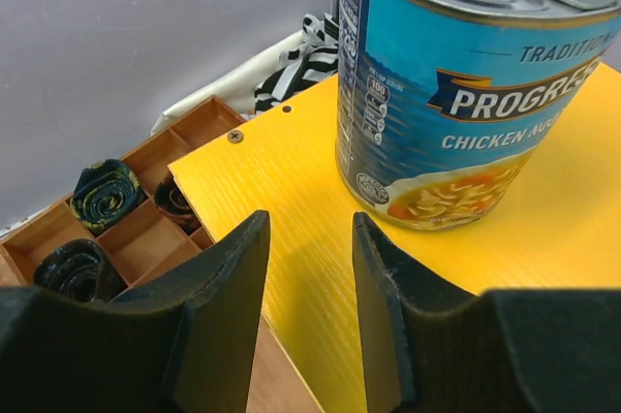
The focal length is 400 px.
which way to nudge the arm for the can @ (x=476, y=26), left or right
For the can @ (x=476, y=26), it's right.
